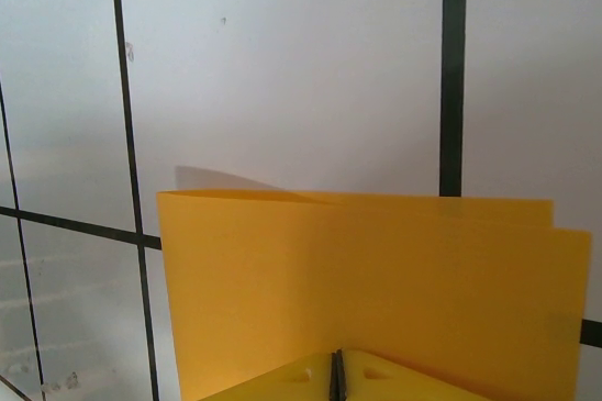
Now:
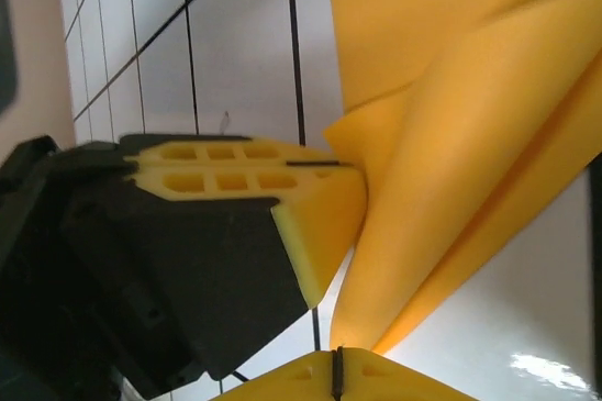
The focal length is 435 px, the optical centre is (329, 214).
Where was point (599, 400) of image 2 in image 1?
out of view
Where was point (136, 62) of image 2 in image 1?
out of view
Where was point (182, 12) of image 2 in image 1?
[13, 217]
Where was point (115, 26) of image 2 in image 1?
out of view
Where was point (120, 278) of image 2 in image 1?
out of view
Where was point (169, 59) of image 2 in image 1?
out of view
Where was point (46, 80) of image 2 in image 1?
out of view
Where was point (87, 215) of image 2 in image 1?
out of view
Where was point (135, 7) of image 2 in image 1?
out of view
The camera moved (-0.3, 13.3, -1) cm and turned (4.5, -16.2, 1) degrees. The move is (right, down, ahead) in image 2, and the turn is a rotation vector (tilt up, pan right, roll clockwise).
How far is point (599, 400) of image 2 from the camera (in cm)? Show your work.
In image 1: out of view, so can't triangulate
Depth ≈ 8.9 cm
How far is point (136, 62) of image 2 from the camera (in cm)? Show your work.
In image 1: out of view, so can't triangulate
Depth ≈ 31.5 cm
